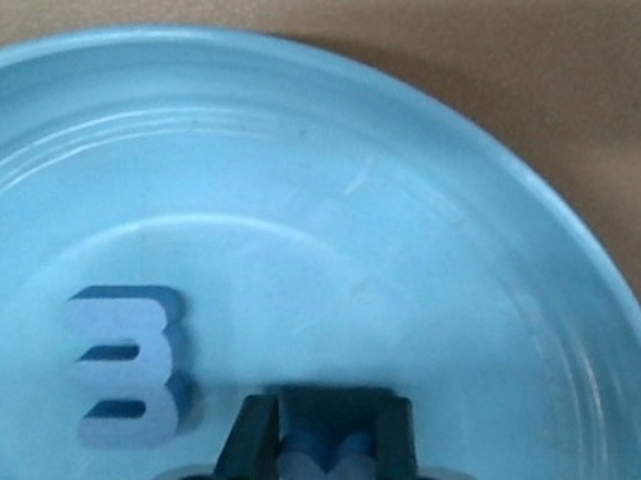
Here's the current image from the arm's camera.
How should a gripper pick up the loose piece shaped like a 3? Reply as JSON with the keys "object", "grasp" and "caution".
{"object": "blue piece shaped like a 3", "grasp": "close the fingers on two opposite sides of the piece from above", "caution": "grip gently and avoid pressing down on the plate"}
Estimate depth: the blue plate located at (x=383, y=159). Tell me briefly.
Roughly 144 mm from the viewpoint.
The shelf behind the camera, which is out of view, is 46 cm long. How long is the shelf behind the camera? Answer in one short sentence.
The shelf is 46 cm long.
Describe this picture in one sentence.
A robot gripper reaches over a light blue plate on a brown surface, with a blue piece shaped like a 3 lying on the plate and another blue piece between the gripper's fingers.
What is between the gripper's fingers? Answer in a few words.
A blue piece with rounded bumps
